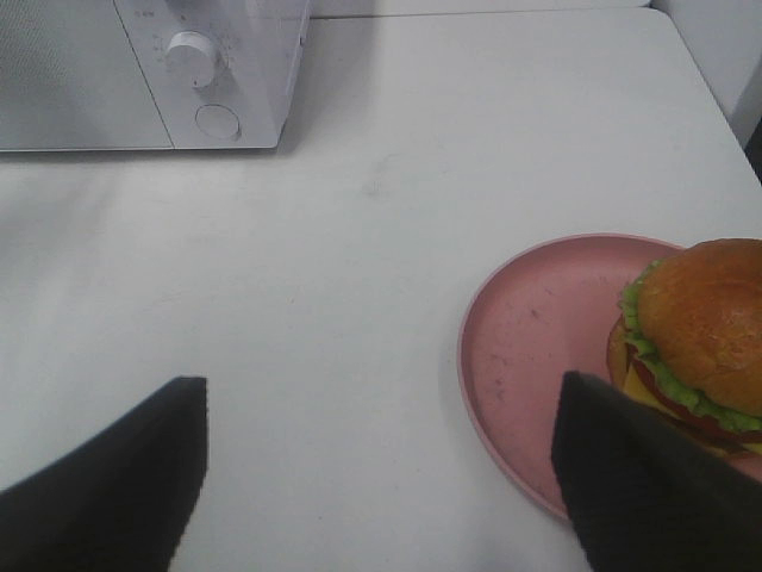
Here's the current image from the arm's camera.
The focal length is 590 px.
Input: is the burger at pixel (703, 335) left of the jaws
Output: no
